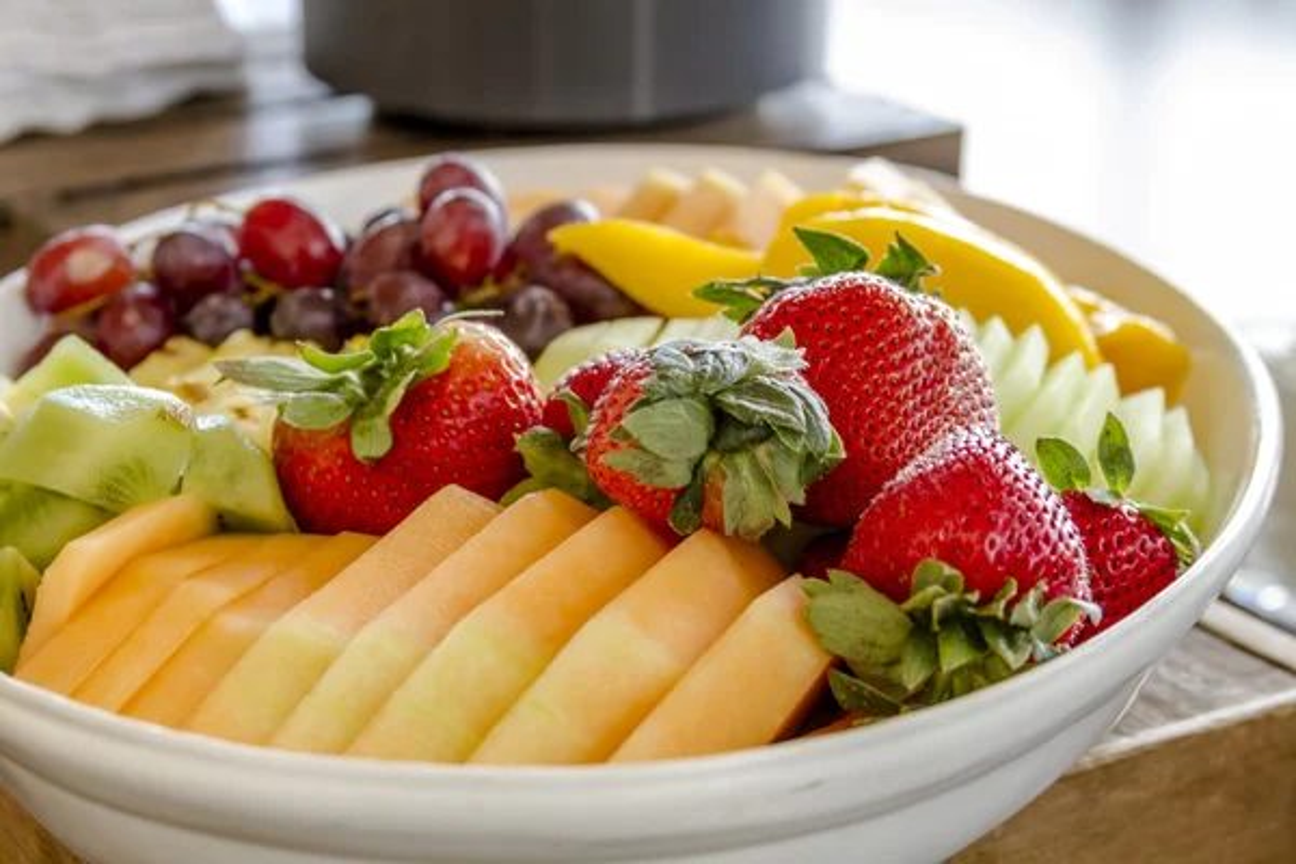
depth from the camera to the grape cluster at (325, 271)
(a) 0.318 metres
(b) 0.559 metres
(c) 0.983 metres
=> b
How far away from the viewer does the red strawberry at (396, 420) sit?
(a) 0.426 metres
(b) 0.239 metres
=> a
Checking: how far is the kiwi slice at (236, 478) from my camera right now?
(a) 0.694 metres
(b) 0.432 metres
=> b
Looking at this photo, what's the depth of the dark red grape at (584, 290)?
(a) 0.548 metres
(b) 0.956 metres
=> a
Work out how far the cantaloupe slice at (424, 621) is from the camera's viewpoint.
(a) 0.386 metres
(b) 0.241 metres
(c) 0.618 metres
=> a
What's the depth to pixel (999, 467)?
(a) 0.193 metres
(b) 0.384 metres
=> b
